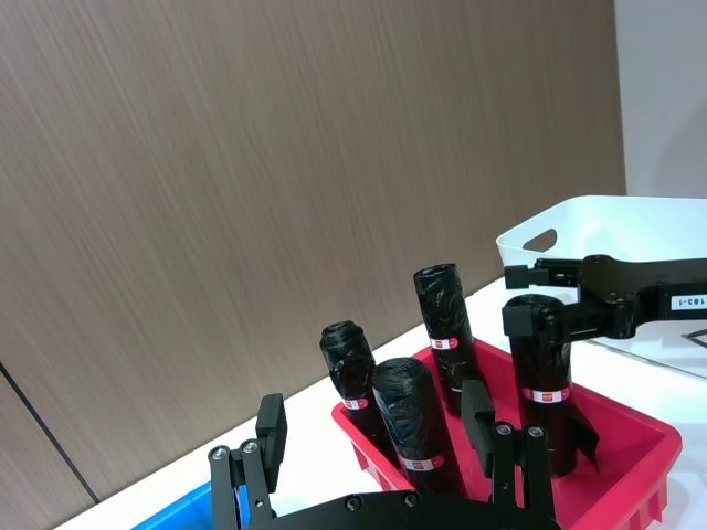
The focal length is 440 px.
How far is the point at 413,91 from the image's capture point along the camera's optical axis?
1.982ft

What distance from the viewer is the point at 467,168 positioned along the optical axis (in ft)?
2.200

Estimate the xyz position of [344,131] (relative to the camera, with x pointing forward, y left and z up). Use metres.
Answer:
(0.570, 0.015, 0.167)

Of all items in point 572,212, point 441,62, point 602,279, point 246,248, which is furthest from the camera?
point 572,212

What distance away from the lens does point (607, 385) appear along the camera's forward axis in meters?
0.453

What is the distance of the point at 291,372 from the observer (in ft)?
1.968

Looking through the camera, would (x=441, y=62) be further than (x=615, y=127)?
No

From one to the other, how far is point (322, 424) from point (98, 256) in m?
0.322

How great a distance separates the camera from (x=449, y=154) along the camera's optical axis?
65.1 cm

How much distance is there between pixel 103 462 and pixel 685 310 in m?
0.595

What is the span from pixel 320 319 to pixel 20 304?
34.1 cm

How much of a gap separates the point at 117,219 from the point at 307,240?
22.3cm

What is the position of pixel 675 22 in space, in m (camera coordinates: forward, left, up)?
(0.686, -0.508, 0.376)

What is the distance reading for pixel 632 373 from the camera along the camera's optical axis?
1.497 feet

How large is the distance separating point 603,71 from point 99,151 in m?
0.807

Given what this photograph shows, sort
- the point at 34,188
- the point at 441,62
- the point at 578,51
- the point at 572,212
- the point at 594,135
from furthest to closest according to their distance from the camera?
the point at 594,135 > the point at 578,51 > the point at 572,212 > the point at 441,62 > the point at 34,188

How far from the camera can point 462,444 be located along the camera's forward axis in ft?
1.433

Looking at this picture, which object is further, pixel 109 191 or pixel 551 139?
pixel 551 139

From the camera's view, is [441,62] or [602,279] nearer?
[602,279]

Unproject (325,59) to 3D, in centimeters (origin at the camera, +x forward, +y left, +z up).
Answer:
(54.1, 3.8, 25.0)

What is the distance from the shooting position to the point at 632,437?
330 millimetres

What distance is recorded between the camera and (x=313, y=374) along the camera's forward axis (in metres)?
0.617

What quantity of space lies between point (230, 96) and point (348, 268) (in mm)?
266
